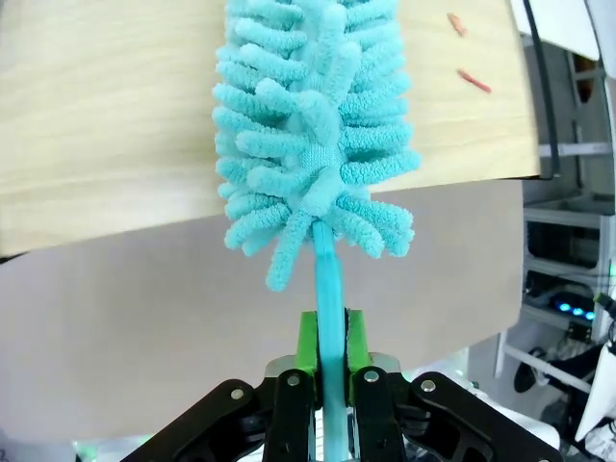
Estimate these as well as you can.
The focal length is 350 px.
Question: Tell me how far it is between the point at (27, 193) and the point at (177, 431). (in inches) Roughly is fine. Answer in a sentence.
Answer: That's roughly 6 inches.

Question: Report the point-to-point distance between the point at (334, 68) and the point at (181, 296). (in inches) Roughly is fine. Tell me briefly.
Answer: Roughly 19 inches.

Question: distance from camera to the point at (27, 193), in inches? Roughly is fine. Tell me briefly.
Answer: About 6 inches.

